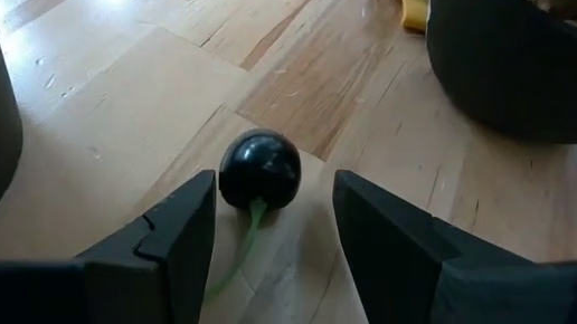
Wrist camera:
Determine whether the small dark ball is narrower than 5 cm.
Yes.
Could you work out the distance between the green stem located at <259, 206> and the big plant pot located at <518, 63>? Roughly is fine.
Approximately 9 cm.
